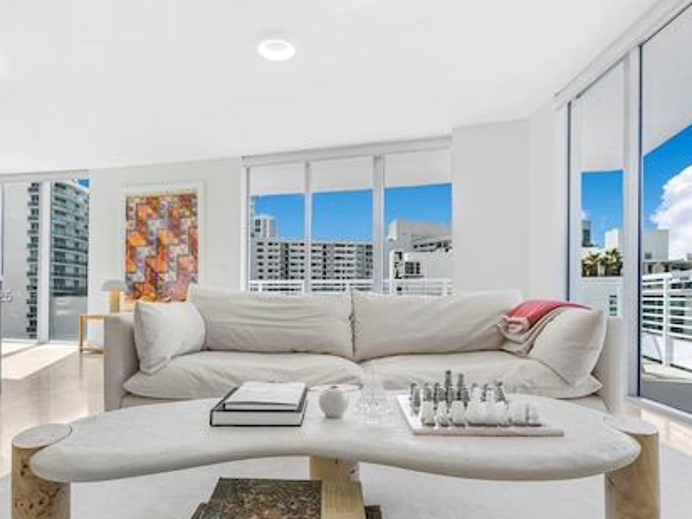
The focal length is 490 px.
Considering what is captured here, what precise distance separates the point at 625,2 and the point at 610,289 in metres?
2.07

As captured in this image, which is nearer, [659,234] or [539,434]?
[539,434]

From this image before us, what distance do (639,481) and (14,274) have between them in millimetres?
7513

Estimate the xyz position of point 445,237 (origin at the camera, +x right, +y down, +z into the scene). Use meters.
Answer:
(1.07, -0.22, 5.38)

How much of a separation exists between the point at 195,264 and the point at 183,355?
3887 millimetres

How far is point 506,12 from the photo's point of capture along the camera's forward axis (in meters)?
3.11

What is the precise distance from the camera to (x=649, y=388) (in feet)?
11.1

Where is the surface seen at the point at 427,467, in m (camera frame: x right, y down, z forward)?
(0.17, 0.43, 1.00)

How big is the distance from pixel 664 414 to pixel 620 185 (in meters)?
1.62

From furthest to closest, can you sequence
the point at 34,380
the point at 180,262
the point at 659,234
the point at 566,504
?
the point at 180,262
the point at 34,380
the point at 659,234
the point at 566,504

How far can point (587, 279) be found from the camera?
13.9 ft

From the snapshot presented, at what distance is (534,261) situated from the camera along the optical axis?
4666mm

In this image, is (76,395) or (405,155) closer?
(76,395)

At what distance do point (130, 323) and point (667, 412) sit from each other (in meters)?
3.00

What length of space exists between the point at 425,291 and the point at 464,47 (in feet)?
8.96

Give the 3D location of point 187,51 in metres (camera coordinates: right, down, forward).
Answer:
(-1.10, -1.43, 3.52)

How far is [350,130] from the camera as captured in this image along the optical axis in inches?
201

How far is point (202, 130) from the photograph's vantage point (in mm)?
5092

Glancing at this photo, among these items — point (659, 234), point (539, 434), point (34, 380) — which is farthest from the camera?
point (34, 380)

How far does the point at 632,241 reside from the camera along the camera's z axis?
338 cm

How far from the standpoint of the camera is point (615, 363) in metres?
2.16

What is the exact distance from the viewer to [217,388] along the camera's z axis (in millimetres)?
2105
